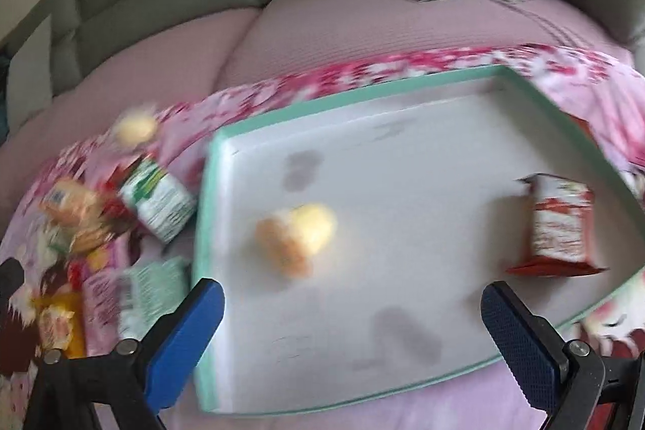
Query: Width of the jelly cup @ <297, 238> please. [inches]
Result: It measures about 1.4 in.
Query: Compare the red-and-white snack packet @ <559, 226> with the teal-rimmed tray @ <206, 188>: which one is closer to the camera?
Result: Should be the red-and-white snack packet.
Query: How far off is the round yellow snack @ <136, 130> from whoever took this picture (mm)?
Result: Looks like 306 mm.
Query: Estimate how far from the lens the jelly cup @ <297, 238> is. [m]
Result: I'd estimate 0.165 m.
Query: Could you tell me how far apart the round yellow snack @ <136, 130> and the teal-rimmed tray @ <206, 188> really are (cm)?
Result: The distance is about 18.9 cm.
